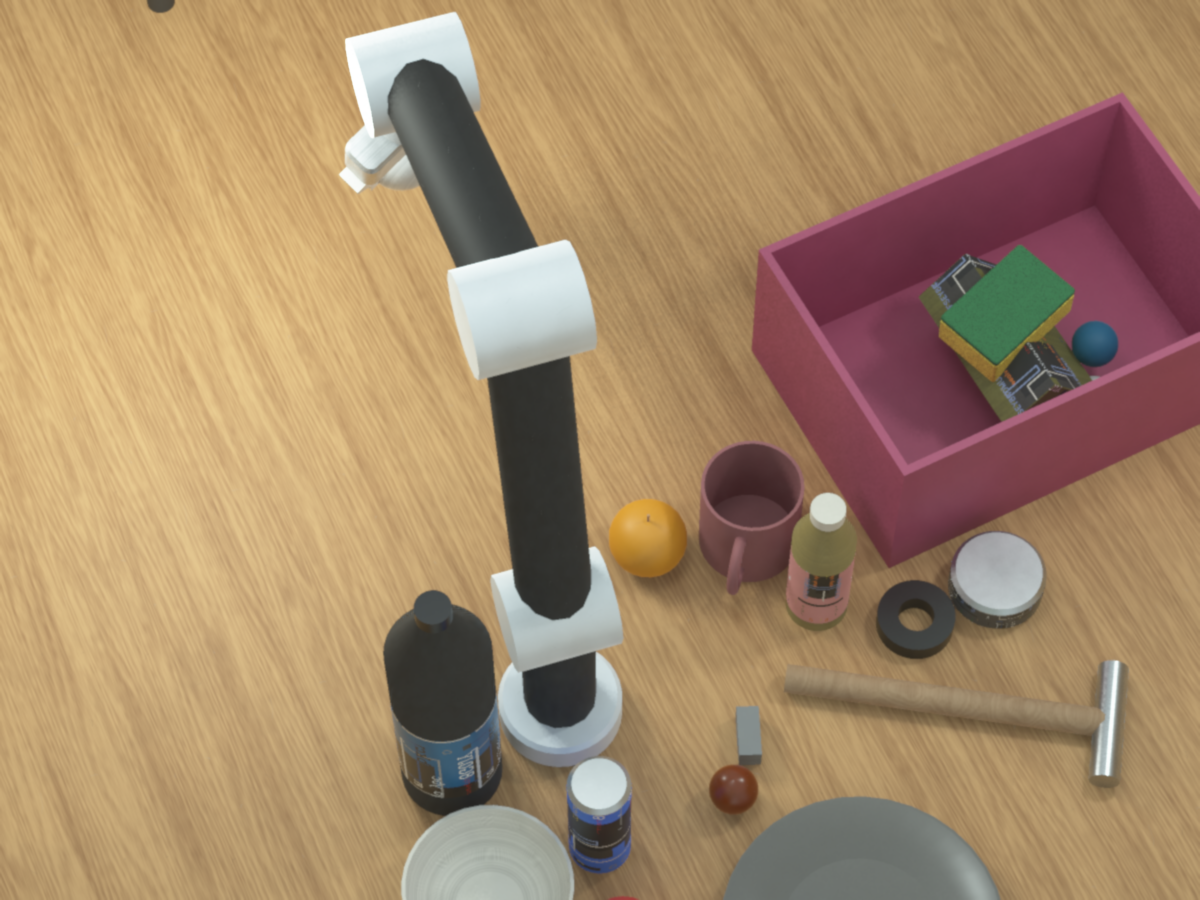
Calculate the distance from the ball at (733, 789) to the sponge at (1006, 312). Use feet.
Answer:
1.6 ft
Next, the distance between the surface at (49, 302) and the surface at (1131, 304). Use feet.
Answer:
3.4 ft
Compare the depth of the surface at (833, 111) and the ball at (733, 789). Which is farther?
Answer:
the surface at (833, 111)
